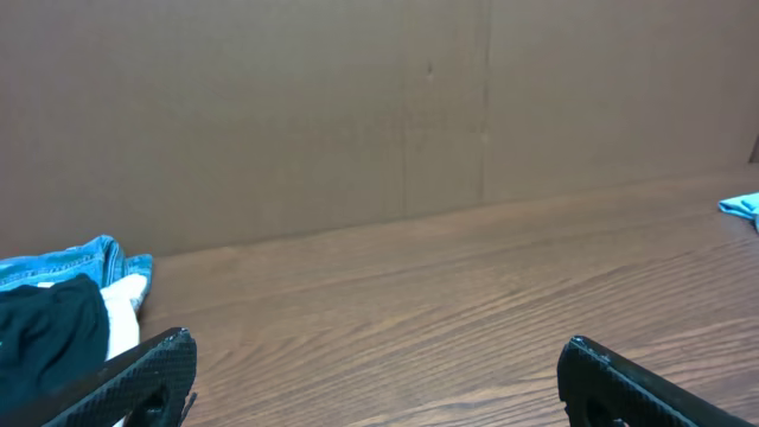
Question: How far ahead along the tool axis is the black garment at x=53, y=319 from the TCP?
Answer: 21.3 centimeters

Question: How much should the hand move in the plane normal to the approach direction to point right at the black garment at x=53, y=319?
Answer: Left 31.4 centimeters and down 18.0 centimeters

